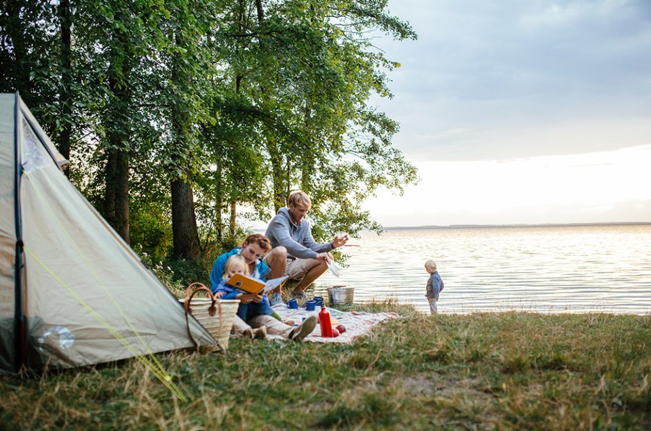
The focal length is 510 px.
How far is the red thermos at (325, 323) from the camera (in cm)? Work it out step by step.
Opposite edges: (322, 307), (327, 337)
Physical size across the view ≈ 27.2 cm
Size in the image = sqrt((327 - 322)^2 + (337 - 307)^2) = 30 px
Distance from the camera = focal length * physical size / size in the image = 510 * 27.2 / 30 = 462.4 cm
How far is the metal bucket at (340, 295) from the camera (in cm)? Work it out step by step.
Opposite edges: (327, 294), (354, 294)
Physical size across the view ≈ 36.5 cm
Size in the image = 354 - 327 = 27 px
Distance from the camera = focal length * physical size / size in the image = 510 * 36.5 / 27 = 689.4 cm
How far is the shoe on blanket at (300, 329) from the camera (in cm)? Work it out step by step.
Opposite edges: (289, 339), (316, 317)
Physical size across the view ≈ 28.1 cm
Size in the image = sqrt((316 - 289)^2 + (339 - 317)^2) = 35 px
Distance from the camera = focal length * physical size / size in the image = 510 * 28.1 / 35 = 409.5 cm
